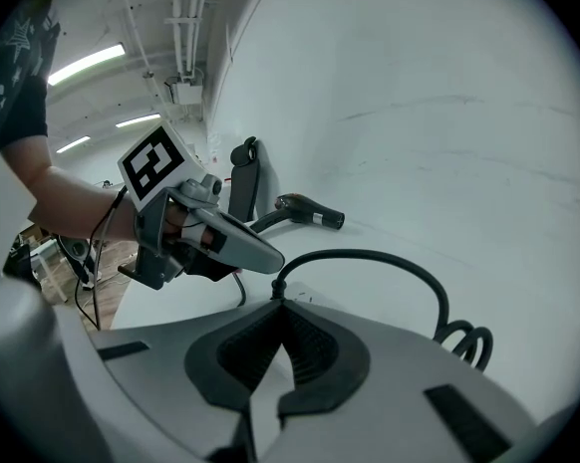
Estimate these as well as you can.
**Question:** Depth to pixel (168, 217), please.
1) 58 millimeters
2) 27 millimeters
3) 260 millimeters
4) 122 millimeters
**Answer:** 4) 122 millimeters

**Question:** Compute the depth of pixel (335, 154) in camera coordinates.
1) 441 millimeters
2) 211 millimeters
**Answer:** 1) 441 millimeters

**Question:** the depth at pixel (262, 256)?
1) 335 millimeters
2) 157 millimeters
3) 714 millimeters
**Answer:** 2) 157 millimeters

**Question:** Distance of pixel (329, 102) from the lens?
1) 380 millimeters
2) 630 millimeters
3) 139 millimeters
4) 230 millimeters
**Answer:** 1) 380 millimeters

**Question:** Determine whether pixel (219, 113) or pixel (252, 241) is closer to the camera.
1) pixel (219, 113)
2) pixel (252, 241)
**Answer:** 2) pixel (252, 241)

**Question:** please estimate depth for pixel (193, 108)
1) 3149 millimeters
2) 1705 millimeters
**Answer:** 1) 3149 millimeters

